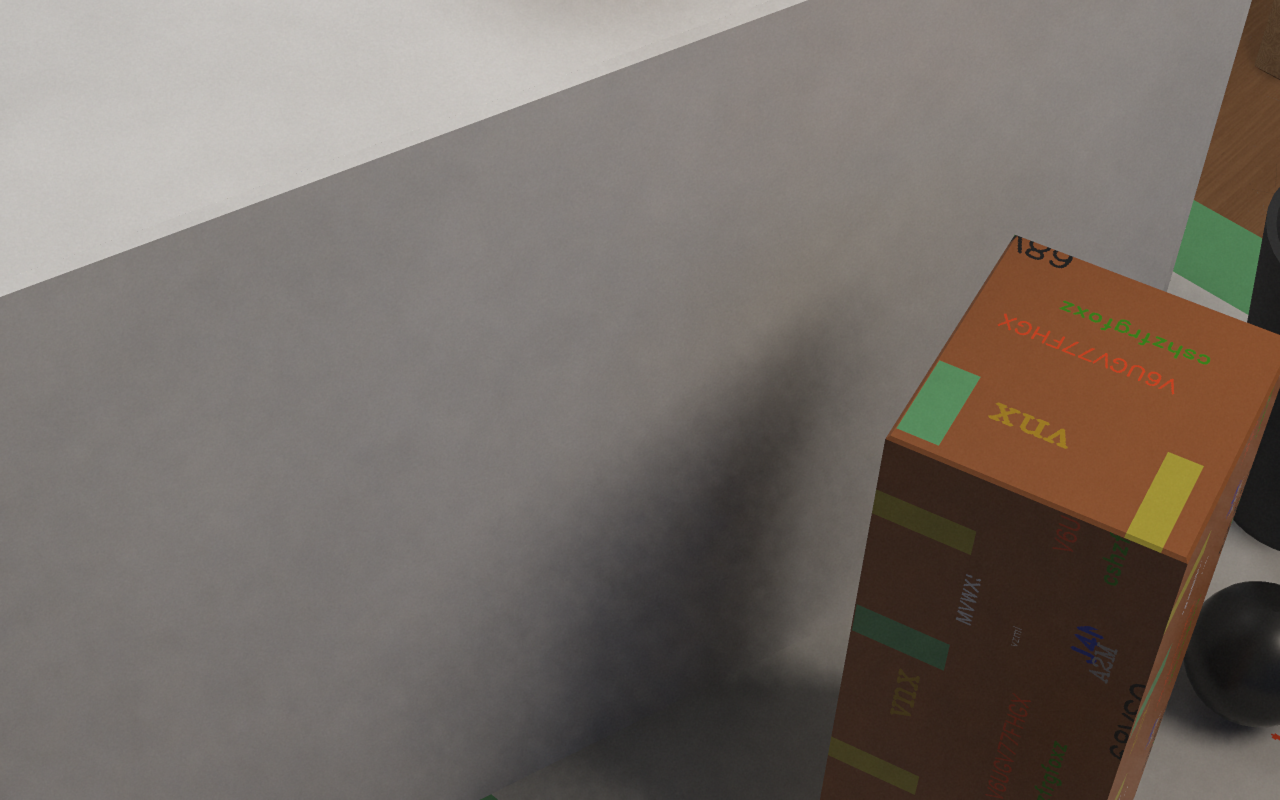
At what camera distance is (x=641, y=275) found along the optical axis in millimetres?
557

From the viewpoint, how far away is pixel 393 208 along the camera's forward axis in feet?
1.625

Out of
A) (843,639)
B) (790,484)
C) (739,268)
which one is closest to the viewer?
(739,268)

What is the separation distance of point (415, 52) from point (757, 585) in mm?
233

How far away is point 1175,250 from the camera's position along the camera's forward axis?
69.8 centimetres

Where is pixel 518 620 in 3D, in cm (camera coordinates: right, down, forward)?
(-3.2, 5.8, 62.6)

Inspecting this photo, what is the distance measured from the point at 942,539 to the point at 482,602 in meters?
0.134

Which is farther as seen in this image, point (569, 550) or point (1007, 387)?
point (569, 550)

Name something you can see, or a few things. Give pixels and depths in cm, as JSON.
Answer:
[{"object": "ball", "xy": [1238, 654], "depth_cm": 67.9}]

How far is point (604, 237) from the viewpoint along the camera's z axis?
0.540 meters

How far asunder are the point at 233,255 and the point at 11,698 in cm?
12.4

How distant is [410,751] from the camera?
0.639m

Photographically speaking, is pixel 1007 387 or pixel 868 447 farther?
pixel 868 447

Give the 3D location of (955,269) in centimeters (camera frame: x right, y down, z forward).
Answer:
(8.4, -3.5, 63.1)

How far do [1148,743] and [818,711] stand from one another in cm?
10.4

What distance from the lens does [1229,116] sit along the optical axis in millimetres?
2022

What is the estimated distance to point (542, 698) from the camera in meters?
0.658

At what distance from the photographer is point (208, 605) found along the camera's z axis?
0.548 metres
